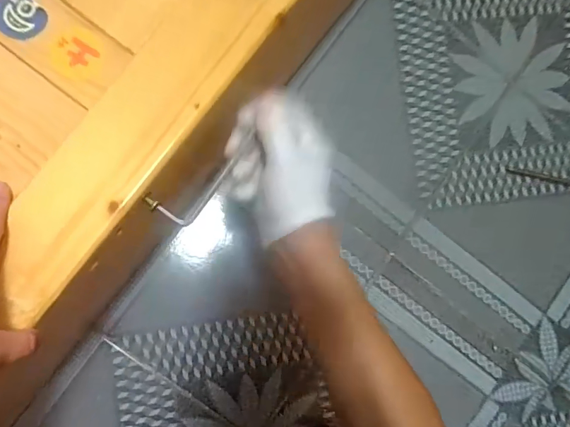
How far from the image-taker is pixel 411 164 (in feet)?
1.862

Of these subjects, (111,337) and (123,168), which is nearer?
(123,168)

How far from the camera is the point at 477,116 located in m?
0.593

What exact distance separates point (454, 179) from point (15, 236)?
522 mm

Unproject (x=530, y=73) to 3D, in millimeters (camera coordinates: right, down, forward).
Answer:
(341, -193, 613)

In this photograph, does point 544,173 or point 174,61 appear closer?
point 174,61

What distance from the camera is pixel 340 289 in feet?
0.953

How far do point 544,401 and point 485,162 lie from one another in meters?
0.349

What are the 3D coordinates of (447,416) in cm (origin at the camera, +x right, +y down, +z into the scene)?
(22.4, 28.4, 54.9)

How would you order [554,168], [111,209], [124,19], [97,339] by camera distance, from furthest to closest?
[554,168] → [97,339] → [124,19] → [111,209]

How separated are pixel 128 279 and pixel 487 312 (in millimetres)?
482

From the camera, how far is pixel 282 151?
0.300 m

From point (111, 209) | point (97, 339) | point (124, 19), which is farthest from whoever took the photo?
point (97, 339)

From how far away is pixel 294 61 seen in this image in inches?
21.44

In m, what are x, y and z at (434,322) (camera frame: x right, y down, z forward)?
(0.201, 0.151, 0.551)

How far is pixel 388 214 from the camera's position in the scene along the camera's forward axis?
1.805 ft

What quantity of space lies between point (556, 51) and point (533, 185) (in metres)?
0.192

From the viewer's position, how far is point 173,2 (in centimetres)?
32.4

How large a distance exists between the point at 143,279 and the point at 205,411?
0.186 metres

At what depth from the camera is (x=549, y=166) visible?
1.994ft

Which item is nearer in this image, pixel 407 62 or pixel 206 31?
pixel 206 31

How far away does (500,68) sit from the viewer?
60.4cm

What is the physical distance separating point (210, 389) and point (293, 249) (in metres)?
0.291
